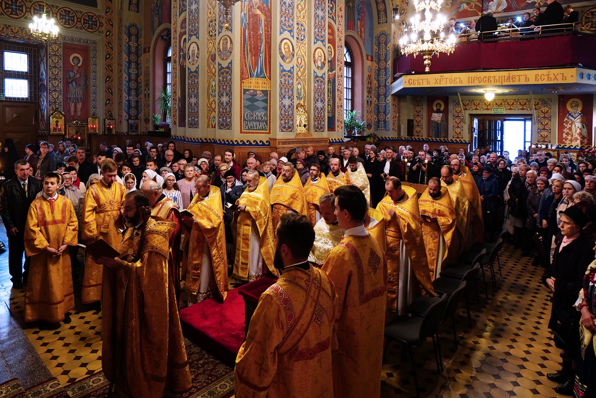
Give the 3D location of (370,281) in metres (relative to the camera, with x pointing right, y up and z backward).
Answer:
(0.48, -0.54, -2.78)

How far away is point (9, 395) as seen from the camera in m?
3.46

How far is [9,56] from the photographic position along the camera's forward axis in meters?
15.0

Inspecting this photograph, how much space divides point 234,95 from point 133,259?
27.3ft

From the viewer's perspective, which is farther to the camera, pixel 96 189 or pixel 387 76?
pixel 387 76

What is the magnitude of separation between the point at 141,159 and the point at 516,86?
42.1 feet

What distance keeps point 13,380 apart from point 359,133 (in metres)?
16.1

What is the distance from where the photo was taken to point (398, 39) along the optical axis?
60.9 ft

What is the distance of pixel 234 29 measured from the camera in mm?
10746

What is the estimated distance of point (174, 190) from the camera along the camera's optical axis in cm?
609

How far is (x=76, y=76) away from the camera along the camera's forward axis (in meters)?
16.2

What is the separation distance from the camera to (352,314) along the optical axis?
2.71m

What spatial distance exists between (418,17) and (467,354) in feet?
33.4

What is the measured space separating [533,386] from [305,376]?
9.71 feet

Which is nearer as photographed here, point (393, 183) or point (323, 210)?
point (323, 210)

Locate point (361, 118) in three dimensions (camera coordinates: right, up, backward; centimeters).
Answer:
(287, 367, -1909)

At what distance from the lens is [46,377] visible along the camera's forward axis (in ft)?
12.7

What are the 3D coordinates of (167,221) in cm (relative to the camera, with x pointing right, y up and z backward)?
(-104, -17, -338)

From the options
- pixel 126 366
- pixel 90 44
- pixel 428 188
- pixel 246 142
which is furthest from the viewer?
pixel 90 44

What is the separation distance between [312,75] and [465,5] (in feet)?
33.7

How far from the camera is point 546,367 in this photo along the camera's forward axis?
174 inches

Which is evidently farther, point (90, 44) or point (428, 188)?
point (90, 44)

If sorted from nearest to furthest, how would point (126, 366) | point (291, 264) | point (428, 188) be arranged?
point (291, 264) → point (126, 366) → point (428, 188)
